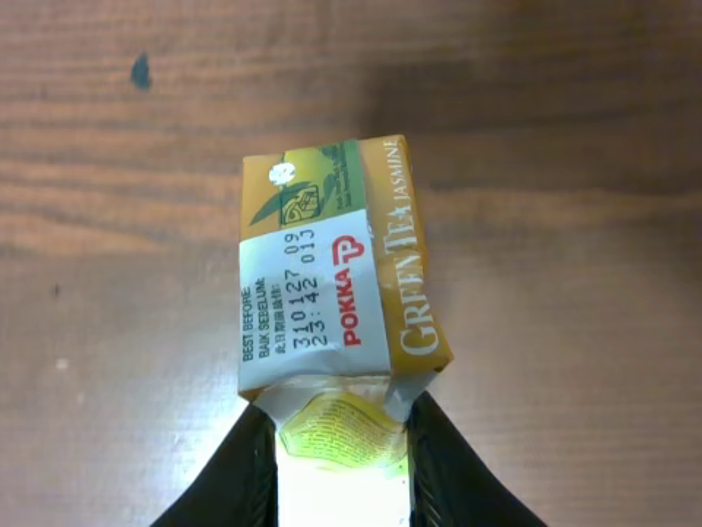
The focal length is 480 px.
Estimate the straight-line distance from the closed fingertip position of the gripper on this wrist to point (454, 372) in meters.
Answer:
0.129

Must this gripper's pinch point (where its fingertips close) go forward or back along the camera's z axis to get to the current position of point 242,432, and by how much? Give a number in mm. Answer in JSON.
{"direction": "back", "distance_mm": 19}

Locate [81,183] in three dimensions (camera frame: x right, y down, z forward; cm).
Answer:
(-12.7, -3.7, 21.6)

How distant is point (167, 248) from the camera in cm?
21.6

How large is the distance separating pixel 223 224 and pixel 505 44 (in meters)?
0.149

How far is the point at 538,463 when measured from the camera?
0.698 ft

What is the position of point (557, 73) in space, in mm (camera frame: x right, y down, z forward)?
(91, -83, 210)

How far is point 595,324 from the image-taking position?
211mm

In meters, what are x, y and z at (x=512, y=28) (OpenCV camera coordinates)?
(0.071, -0.103, 0.210)

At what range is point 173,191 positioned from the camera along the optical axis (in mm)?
215

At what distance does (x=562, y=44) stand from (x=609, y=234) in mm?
86

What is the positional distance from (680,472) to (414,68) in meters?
0.212

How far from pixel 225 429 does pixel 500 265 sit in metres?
0.145

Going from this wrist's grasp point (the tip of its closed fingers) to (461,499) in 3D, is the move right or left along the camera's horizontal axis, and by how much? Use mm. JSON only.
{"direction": "right", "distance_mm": 18}

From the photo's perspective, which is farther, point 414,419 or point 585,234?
point 585,234

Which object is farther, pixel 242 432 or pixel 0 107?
pixel 0 107

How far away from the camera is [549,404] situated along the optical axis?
21.2cm

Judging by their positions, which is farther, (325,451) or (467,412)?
(467,412)

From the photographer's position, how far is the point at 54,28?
0.216m

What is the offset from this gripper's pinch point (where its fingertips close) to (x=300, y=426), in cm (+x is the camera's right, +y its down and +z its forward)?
(-0.4, -0.7, -1.5)

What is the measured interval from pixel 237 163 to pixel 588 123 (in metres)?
0.156

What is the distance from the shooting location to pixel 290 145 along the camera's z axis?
8.41 inches

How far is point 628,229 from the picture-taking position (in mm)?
210

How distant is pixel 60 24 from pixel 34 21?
0.013 m

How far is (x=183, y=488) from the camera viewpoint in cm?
21.7
